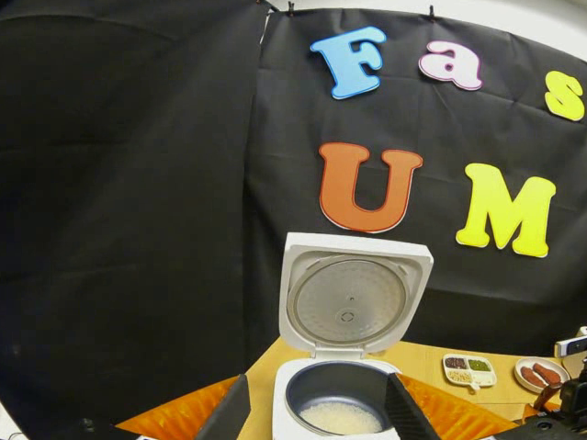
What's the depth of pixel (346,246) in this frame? ~42.7 centimeters
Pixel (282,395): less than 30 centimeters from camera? No
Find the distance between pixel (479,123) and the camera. ~78.5 centimeters
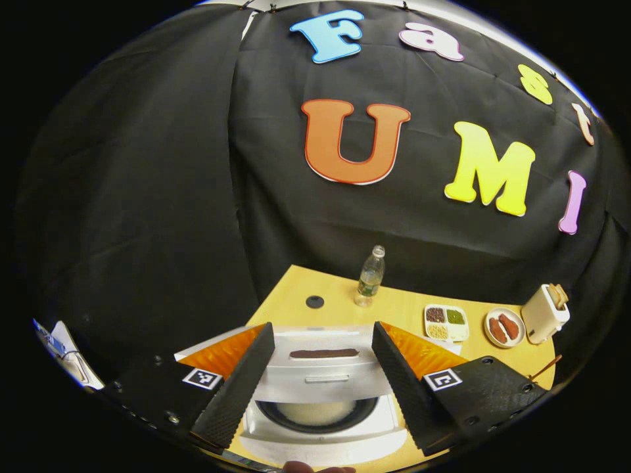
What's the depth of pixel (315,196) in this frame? ~68.0 centimeters
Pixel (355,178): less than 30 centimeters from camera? No
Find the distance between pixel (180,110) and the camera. ~42.0 centimeters
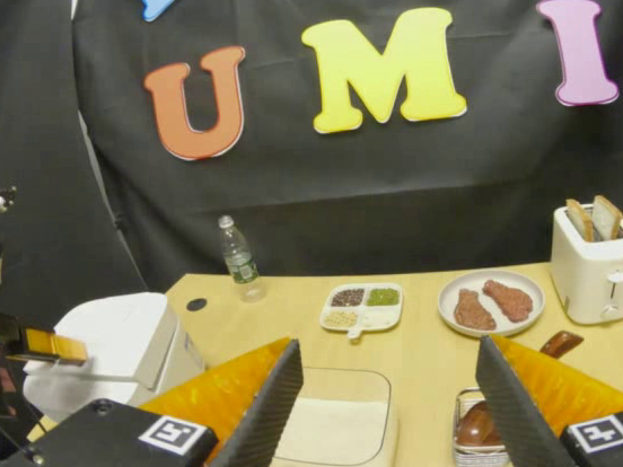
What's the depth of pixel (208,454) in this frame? ~7.4 centimeters
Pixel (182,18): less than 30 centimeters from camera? No
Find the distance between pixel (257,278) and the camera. ~84.0 centimeters
